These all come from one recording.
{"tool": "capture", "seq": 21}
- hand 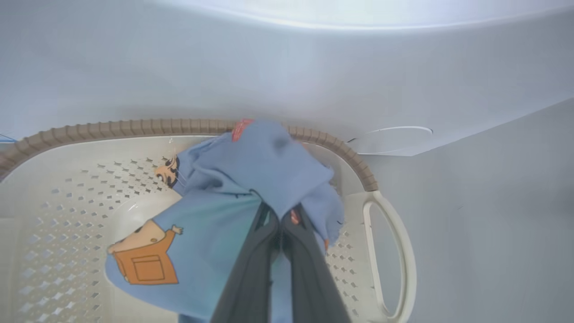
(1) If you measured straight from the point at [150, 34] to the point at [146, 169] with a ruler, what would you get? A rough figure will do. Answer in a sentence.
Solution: In the real scene, the point at [150, 34] and the point at [146, 169] are separated by 5 in, point to point.
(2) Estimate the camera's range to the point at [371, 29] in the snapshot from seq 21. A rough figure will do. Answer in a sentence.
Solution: In camera coordinates, the point at [371, 29] in the snapshot from seq 21 has a depth of 5 in.
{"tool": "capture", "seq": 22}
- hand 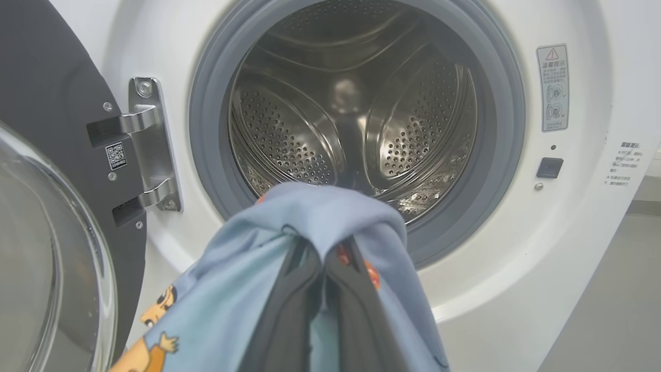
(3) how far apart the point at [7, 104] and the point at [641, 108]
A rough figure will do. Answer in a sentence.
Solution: The 3D distance between the point at [7, 104] and the point at [641, 108] comes to 19 in.
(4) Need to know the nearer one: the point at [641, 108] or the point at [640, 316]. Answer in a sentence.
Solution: In the depth comparison of the point at [641, 108] and the point at [640, 316], the closer one is the point at [641, 108].
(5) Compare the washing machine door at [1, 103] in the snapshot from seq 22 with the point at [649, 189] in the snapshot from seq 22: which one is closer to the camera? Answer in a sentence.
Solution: Between the washing machine door at [1, 103] in the snapshot from seq 22 and the point at [649, 189] in the snapshot from seq 22, the one closer to the camera is the washing machine door at [1, 103] in the snapshot from seq 22.
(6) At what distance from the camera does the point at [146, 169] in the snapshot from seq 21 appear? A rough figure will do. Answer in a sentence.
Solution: The z-distance from the camera to the point at [146, 169] in the snapshot from seq 21 is 8 in.
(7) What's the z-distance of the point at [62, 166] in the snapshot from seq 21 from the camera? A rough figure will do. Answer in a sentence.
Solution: The point at [62, 166] in the snapshot from seq 21 sits 6 in from the camera.
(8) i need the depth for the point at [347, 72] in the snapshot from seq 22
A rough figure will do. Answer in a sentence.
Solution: The depth of the point at [347, 72] in the snapshot from seq 22 is 23 in.
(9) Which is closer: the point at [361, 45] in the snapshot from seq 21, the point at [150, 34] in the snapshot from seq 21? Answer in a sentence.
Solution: Depth-wise, of the point at [361, 45] in the snapshot from seq 21 and the point at [150, 34] in the snapshot from seq 21, the nearer is the point at [150, 34] in the snapshot from seq 21.
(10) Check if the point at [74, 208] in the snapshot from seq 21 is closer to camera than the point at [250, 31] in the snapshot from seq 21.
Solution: no
